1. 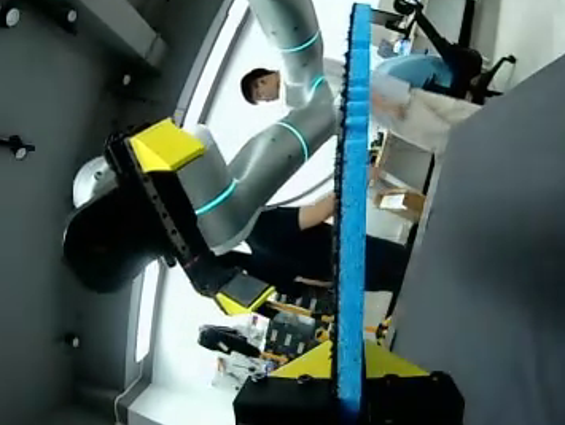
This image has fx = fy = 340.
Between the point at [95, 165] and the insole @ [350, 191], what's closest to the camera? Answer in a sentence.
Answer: It's the insole @ [350, 191].
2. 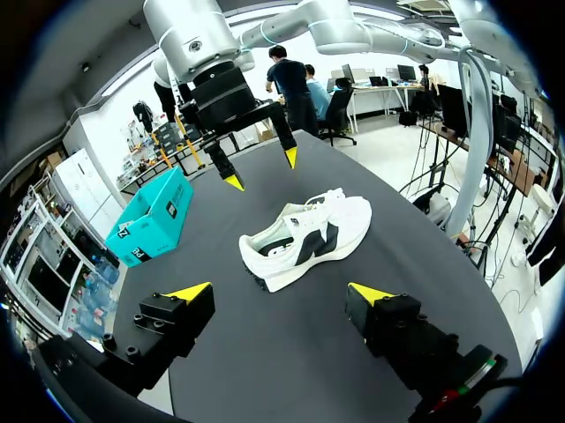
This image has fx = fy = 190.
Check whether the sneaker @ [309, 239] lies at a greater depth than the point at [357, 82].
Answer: No
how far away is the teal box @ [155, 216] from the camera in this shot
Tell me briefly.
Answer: 0.5 metres, roughly.
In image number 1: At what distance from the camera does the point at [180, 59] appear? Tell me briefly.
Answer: Approximately 3.0 metres.
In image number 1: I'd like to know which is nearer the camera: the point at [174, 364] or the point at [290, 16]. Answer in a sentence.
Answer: The point at [290, 16] is the nearer one.
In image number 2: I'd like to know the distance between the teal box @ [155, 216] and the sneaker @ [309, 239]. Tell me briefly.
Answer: Roughly 0.5 metres.
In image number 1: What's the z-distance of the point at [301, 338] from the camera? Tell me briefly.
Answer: Close to 2.8 metres.
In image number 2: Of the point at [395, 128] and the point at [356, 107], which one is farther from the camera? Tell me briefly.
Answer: The point at [356, 107], by depth.
